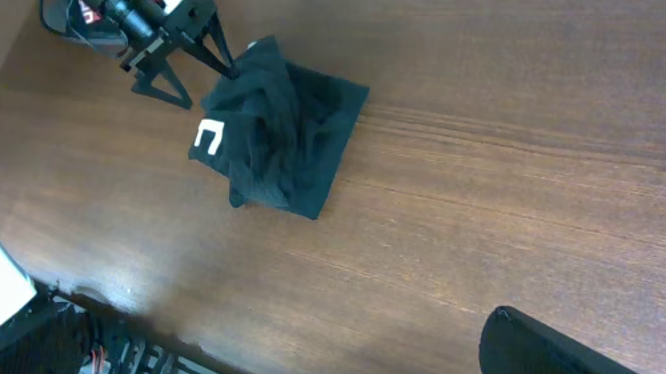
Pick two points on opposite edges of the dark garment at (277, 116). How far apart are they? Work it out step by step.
Real size ≈ 19.9 cm
Endpoints: (244, 201), (297, 66)
Size in pixels = √((297 − 244)² + (201 − 66)²) = 145 px
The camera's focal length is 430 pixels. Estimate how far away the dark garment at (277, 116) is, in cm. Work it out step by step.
Distance = focal length × real size ÷ size in pixels = 430 × 19.9 ÷ 145 = 59.0 cm
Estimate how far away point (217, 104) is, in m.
0.600
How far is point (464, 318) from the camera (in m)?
0.426
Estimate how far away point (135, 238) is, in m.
0.622
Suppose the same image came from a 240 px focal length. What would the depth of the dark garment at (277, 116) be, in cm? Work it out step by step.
Distance = focal length × real size ÷ size in pixels = 240 × 19.9 ÷ 145 = 32.9 cm
